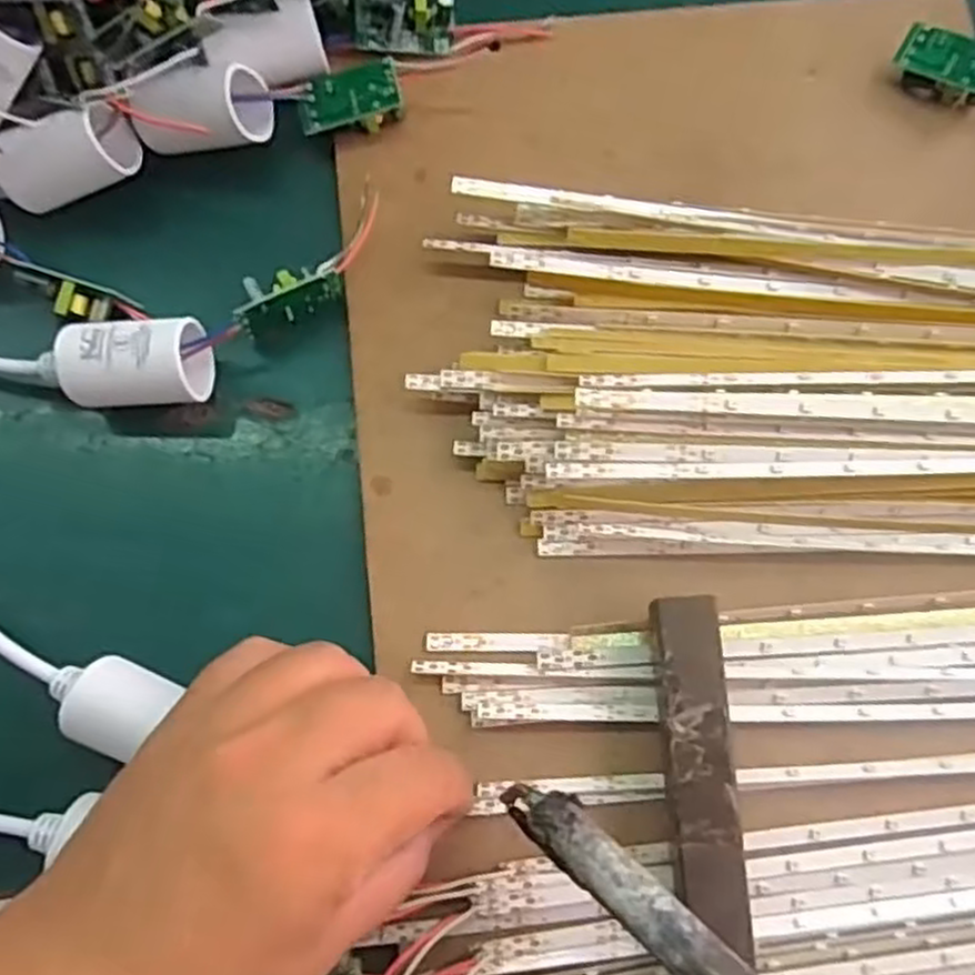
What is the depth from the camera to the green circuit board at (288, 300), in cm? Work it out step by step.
Edge pixels: (234, 314), (343, 286)
Physical size across the line of sight: about 4.0 cm
Apparent size = sqrt((343 - 234)^2 + (314 - 286)^2) = 113 px
Focal length: about 830 px
Depth = focal length * physical size / apparent size = 830 * 4.0 / 113 = 29.4 cm
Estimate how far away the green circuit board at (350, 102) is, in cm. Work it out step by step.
Edge pixels: (298, 113), (400, 89)
Physical size across the line of sight: about 4.0 cm
Apparent size = sqrt((400 - 298)^2 + (113 - 89)^2) = 105 px
Depth = focal length * physical size / apparent size = 830 * 4.0 / 105 = 31.6 cm
